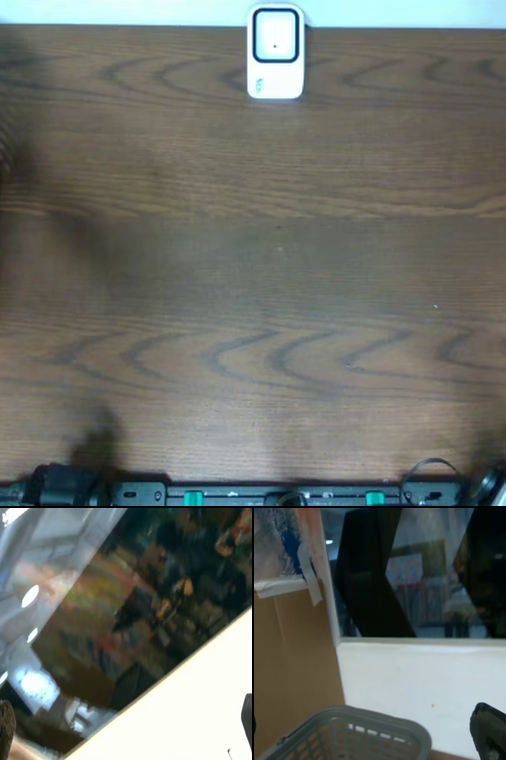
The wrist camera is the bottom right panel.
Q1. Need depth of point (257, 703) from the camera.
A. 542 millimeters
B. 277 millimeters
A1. A

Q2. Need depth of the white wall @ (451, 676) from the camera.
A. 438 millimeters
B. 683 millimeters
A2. B

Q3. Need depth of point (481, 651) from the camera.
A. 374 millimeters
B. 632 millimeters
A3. B

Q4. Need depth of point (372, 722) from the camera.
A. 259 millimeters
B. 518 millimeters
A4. B

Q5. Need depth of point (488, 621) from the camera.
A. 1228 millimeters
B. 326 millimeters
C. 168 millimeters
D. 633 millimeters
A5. D

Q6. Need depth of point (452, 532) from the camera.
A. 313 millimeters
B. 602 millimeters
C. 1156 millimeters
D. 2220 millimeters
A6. B

